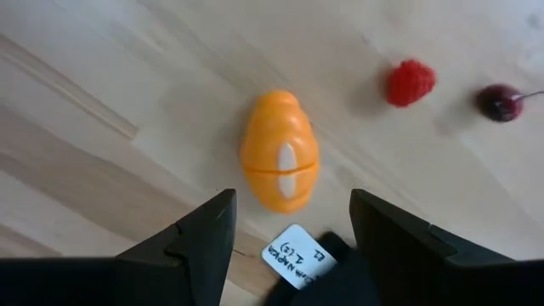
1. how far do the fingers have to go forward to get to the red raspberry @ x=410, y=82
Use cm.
6.3
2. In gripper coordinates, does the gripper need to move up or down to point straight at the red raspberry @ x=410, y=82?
up
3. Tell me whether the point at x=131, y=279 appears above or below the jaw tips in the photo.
Below.
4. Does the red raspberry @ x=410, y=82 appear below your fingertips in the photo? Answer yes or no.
No.
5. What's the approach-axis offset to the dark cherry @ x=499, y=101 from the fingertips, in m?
0.069
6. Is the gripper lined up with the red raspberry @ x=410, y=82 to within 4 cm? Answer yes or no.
No.
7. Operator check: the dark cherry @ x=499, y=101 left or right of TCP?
right
